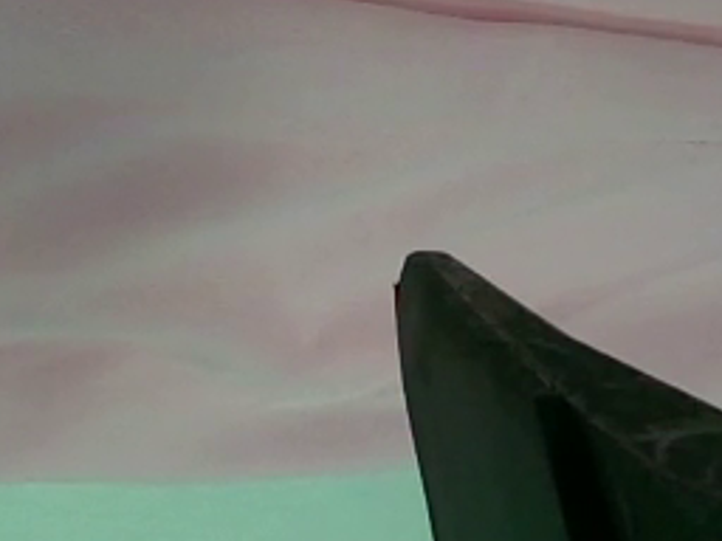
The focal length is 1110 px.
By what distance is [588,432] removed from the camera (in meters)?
0.091

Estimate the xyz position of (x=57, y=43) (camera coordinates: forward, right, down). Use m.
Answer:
(0.178, -0.050, -0.038)

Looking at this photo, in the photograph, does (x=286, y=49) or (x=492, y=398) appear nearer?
(x=492, y=398)

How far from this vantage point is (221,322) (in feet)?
0.788

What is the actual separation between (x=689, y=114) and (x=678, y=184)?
0.019 meters

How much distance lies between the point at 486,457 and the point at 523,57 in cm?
10.9

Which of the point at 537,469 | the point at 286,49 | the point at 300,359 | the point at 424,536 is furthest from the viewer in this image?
the point at 424,536

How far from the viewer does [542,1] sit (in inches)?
7.84

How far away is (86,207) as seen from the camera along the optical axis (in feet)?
0.675

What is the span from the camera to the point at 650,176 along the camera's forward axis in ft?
0.777

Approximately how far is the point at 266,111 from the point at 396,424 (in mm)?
108

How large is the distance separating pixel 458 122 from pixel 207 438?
104mm

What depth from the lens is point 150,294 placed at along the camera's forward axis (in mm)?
228

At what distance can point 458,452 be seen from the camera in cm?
12.5

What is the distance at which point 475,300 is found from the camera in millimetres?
125

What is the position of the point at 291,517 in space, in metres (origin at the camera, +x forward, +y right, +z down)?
(0.305, -0.019, 0.065)

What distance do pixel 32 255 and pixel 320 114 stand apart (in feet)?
0.205

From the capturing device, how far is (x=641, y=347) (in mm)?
281

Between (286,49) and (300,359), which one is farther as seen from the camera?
(300,359)

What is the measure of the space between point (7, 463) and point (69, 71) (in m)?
0.116

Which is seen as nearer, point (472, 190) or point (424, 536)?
point (472, 190)

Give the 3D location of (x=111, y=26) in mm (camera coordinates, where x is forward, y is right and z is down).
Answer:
(178, -41, -40)

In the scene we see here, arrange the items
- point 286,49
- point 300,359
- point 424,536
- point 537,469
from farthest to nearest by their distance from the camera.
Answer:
1. point 424,536
2. point 300,359
3. point 286,49
4. point 537,469
